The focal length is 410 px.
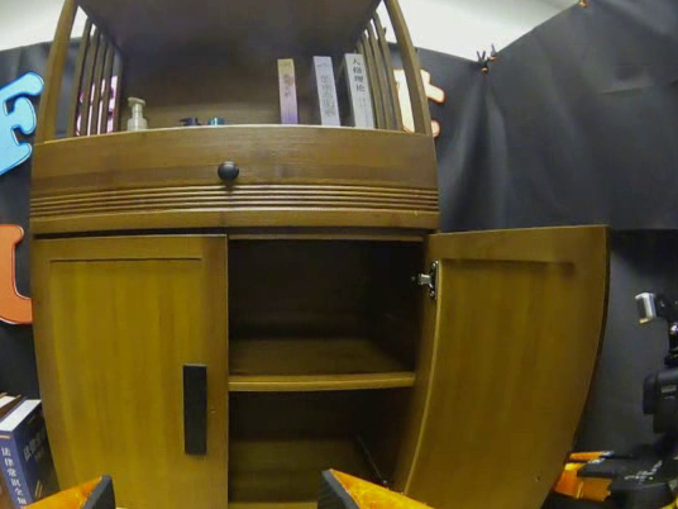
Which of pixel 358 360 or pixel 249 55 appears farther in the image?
pixel 249 55

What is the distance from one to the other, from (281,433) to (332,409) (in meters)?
0.137

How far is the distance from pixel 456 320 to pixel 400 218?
0.522 feet

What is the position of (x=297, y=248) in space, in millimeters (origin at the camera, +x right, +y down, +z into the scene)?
(-86, -14, 862)

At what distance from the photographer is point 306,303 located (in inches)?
33.93

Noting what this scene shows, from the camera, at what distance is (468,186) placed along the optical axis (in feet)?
3.890

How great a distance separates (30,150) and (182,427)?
883 millimetres

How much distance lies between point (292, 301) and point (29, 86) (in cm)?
97.3

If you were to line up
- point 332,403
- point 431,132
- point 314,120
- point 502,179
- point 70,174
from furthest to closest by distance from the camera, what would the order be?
point 502,179, point 332,403, point 314,120, point 431,132, point 70,174

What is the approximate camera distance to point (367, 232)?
517mm

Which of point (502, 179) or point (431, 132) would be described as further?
point (502, 179)

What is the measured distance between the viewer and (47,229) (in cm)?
41.5

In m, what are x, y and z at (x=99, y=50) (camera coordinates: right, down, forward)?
(-0.421, -0.485, 0.605)

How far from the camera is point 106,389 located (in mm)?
428

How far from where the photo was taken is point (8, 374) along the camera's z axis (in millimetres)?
719

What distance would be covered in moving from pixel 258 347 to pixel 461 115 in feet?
3.377

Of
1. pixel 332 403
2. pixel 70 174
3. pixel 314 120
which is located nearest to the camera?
pixel 70 174

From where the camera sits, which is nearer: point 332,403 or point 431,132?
point 431,132

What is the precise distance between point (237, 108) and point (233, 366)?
631 millimetres

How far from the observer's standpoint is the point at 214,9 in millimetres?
624

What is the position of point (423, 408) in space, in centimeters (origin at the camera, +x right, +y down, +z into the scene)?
(12.4, 22.4, 50.2)

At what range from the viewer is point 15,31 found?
0.783m

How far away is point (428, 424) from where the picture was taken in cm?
48.9
